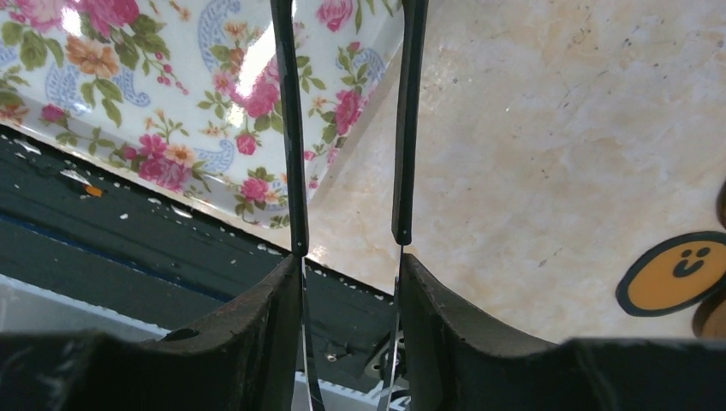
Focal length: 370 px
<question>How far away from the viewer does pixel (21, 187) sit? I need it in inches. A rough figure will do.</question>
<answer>9 in.</answer>
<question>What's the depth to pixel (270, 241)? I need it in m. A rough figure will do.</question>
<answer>0.26 m.</answer>
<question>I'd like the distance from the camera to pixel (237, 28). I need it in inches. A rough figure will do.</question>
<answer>7 in.</answer>
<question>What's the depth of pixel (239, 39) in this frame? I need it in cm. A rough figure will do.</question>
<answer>19 cm.</answer>
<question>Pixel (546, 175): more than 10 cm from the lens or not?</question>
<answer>Yes.</answer>
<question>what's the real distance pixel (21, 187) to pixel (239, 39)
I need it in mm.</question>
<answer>177 mm.</answer>
